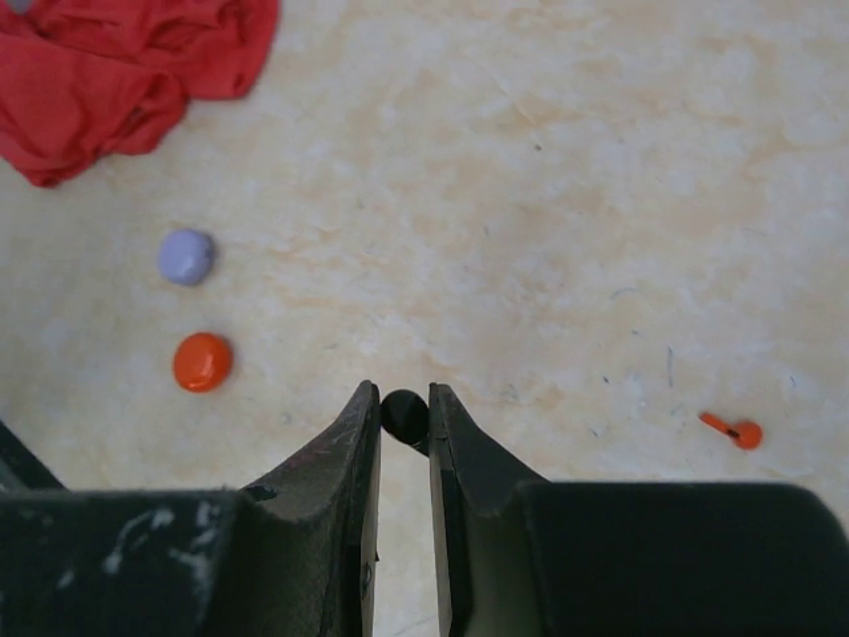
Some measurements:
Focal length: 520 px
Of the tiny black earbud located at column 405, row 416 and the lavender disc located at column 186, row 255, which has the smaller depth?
The tiny black earbud is closest.
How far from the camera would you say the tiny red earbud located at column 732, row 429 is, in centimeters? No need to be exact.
30 cm from the camera.
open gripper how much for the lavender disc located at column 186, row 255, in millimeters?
Something like 49 mm.
